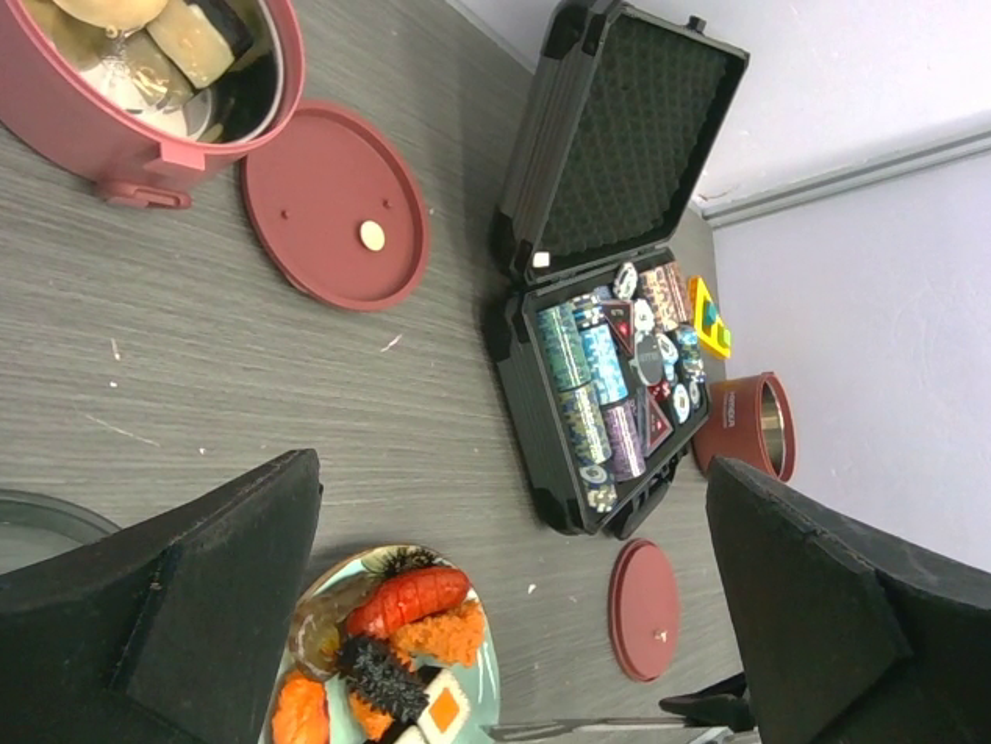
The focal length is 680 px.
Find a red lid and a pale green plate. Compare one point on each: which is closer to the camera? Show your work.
Red lid: pixel (644, 586), depth ≈ 71.0 cm
Pale green plate: pixel (479, 679), depth ≈ 47.5 cm
Comparison: 47.5 < 71.0
Closer to the camera: pale green plate
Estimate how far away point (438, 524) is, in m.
0.494
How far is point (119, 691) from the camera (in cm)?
7.5
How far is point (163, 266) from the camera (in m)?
0.359
